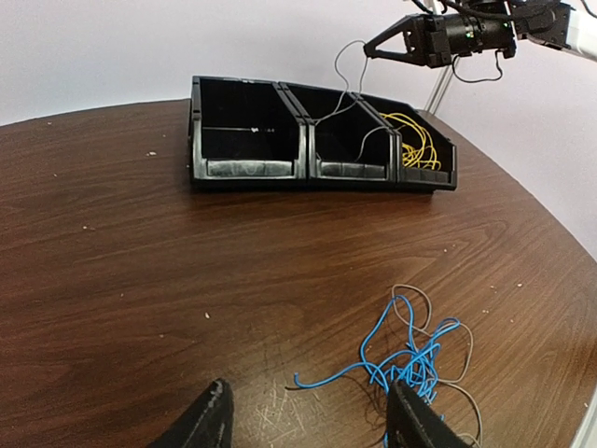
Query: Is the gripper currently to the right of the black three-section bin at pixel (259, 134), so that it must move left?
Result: yes
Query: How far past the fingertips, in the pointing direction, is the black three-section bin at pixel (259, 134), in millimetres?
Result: 397 mm
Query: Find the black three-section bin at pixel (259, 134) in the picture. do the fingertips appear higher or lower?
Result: lower
